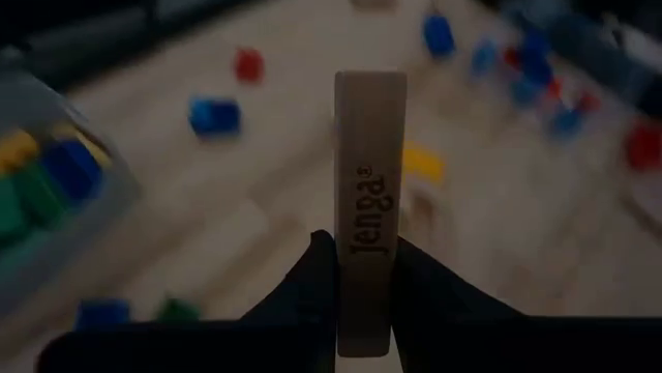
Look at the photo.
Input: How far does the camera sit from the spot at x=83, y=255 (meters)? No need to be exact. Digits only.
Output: 0.32
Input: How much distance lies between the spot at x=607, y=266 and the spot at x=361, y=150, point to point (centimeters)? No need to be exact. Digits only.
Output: 46
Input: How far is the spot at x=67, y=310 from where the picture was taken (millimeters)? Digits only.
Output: 297
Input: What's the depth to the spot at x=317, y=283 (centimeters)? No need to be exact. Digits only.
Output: 7
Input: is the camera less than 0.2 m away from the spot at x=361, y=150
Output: yep
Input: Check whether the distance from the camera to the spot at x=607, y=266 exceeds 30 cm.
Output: yep
